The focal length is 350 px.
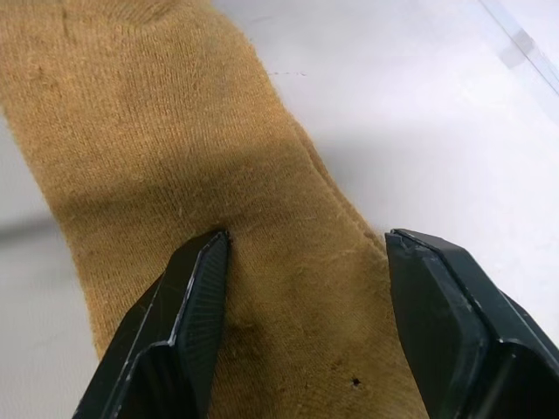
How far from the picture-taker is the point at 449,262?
7.2 cm

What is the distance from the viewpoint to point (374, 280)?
98 millimetres

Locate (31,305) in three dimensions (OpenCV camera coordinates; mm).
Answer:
(-60, 24, 85)

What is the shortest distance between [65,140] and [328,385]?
0.095 m

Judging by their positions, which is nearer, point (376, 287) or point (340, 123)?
point (376, 287)

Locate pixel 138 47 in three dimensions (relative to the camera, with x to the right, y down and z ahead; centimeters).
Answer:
(-3.9, -4.7, 10.0)

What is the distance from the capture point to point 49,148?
0.091m

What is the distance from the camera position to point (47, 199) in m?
0.090

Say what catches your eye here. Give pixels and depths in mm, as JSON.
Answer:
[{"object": "sock", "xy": [175, 157], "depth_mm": 97}]

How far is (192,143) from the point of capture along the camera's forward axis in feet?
0.324

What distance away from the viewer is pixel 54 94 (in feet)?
0.308

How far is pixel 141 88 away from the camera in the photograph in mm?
98

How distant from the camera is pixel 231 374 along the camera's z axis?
3.39 inches

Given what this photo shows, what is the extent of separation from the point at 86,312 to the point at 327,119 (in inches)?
3.87

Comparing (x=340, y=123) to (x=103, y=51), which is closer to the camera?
(x=103, y=51)

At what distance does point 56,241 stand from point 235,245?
1.80 inches

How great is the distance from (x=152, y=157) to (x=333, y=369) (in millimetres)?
75
